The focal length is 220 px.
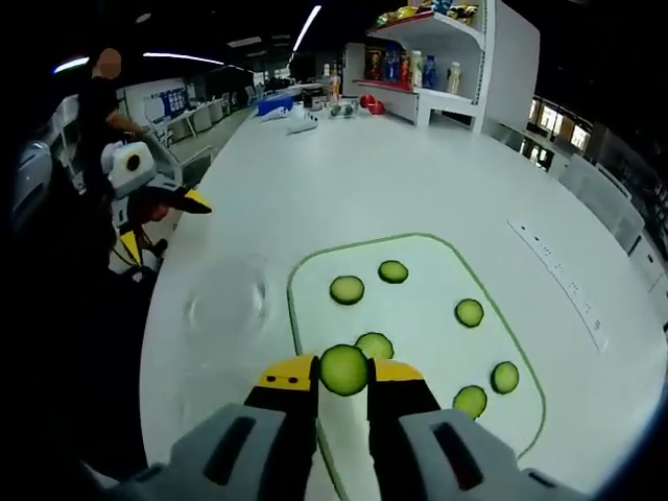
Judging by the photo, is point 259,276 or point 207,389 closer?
point 207,389

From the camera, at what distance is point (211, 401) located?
5.22 inches

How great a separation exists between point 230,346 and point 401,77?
120.7cm

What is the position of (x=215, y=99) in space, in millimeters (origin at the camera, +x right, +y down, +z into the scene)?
(-4076, -4732, 4735)

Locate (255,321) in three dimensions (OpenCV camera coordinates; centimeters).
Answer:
(-8.9, 7.0, 19.5)

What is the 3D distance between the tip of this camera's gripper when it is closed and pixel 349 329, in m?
0.061

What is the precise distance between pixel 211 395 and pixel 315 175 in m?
0.386

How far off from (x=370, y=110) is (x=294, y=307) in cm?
96.4

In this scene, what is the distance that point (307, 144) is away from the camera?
547mm

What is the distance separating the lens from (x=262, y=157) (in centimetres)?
49.6

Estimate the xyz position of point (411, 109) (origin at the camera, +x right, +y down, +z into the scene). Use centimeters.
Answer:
(26.6, -57.6, 72.8)

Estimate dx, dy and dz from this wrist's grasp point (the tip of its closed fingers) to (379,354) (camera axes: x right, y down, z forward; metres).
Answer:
(0.016, 0.029, 0.038)

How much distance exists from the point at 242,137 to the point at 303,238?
25.96 inches

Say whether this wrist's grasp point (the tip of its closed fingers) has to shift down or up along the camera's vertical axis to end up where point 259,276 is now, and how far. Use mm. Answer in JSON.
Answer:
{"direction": "up", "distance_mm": 27}

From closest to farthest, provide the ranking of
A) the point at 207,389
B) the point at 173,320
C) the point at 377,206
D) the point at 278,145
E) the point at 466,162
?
the point at 207,389 < the point at 173,320 < the point at 377,206 < the point at 466,162 < the point at 278,145

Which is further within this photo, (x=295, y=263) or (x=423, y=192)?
(x=423, y=192)

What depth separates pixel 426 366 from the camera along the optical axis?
0.159m

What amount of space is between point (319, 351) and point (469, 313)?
0.484 feet

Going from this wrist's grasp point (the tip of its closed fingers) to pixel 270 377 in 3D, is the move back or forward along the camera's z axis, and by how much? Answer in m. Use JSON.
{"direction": "back", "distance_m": 0.046}

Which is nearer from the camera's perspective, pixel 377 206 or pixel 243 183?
pixel 377 206

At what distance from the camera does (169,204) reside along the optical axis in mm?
235

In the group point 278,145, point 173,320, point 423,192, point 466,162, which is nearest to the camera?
point 173,320

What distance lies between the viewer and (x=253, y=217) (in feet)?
1.026

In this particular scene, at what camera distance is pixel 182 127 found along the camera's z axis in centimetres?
411.4

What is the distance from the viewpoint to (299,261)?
250mm

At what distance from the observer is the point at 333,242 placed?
272 mm

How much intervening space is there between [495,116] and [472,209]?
8.488ft
